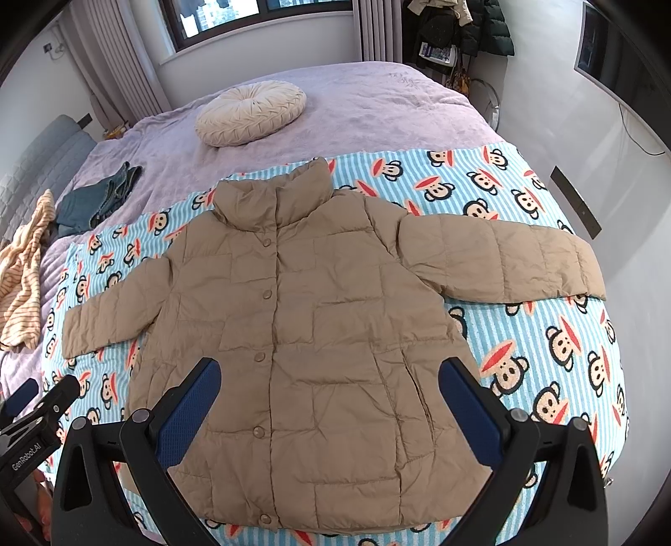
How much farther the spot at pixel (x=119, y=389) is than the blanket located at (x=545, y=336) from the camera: 7.0 cm.
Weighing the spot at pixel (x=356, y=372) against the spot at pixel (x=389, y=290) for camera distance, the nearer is the spot at pixel (x=356, y=372).
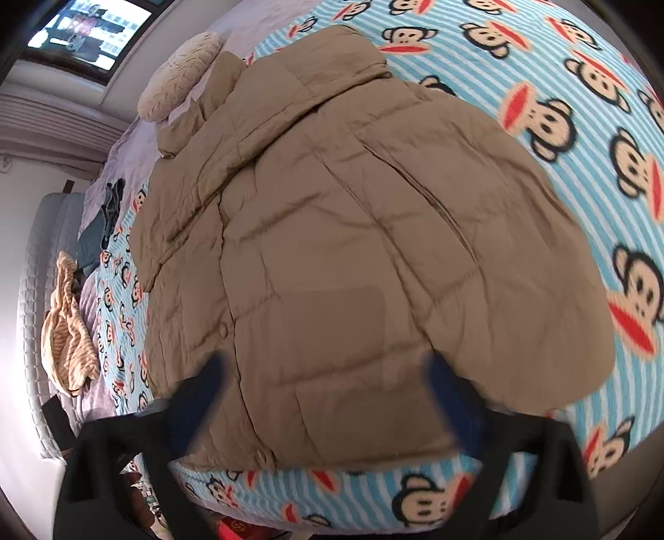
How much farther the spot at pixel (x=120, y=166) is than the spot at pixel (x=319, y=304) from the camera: 69.0 cm.
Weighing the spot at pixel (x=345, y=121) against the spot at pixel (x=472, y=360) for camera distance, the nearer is the spot at pixel (x=472, y=360).
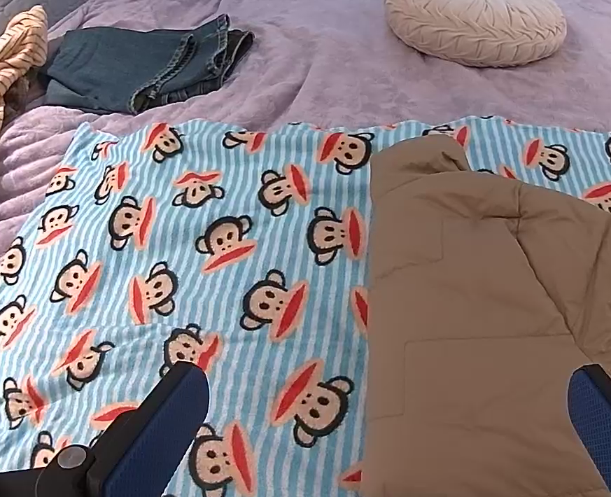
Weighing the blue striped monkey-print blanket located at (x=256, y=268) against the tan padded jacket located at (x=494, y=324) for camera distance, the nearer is the tan padded jacket.
